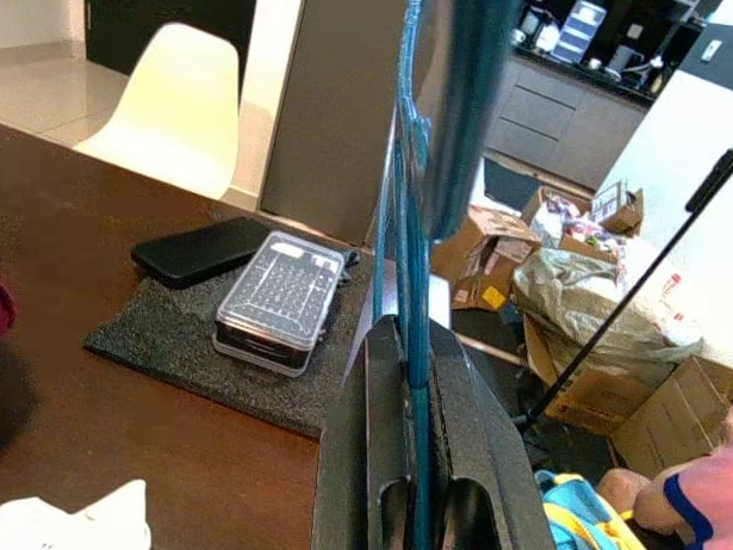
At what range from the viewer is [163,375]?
15.80 inches

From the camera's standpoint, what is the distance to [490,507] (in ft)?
0.204

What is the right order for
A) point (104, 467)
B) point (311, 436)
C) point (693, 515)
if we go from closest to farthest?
point (104, 467)
point (311, 436)
point (693, 515)

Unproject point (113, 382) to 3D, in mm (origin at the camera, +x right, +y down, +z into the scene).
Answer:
(-202, 86, 386)

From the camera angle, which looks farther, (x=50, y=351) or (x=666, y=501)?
(x=666, y=501)

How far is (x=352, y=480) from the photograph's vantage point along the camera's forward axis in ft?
0.220

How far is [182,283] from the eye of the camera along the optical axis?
48.1cm

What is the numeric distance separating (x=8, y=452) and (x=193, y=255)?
241 mm

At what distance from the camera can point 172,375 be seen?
401 mm

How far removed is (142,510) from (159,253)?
0.292 metres

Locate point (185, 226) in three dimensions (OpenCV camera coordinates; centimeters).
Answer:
(-22.1, -6.0, 58.8)

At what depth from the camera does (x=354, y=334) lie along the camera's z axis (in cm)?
51.6

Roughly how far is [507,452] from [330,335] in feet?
1.428

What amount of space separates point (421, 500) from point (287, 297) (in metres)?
0.394

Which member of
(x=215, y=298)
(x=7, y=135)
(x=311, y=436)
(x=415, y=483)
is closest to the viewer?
(x=415, y=483)

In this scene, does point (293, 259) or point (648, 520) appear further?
point (648, 520)

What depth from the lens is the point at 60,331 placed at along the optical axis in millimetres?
407

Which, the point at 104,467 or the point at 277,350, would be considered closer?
the point at 104,467

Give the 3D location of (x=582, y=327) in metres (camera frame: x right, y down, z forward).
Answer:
(0.657, 0.160, 1.478)

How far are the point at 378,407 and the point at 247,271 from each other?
0.408 metres

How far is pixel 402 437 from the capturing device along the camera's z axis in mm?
70

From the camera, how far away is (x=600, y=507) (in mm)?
551

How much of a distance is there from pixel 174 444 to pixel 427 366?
34.0cm
